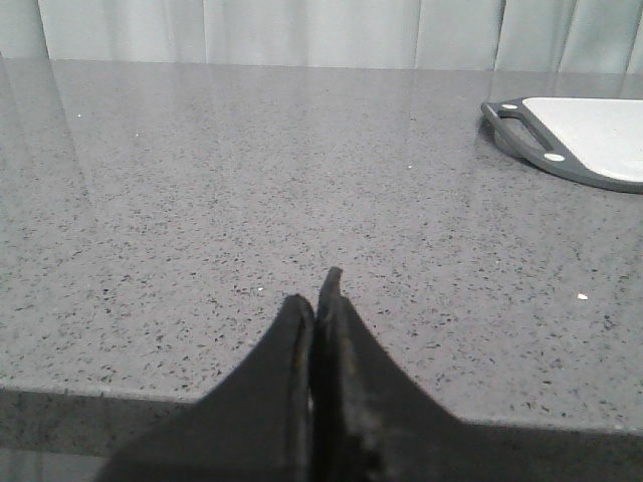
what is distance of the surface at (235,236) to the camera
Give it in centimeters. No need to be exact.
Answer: 29 cm
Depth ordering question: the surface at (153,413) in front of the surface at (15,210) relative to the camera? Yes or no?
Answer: Yes
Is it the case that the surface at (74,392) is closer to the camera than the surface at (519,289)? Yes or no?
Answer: Yes
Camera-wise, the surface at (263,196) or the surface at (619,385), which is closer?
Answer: The surface at (619,385)
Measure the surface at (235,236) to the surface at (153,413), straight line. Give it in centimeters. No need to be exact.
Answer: 12 cm
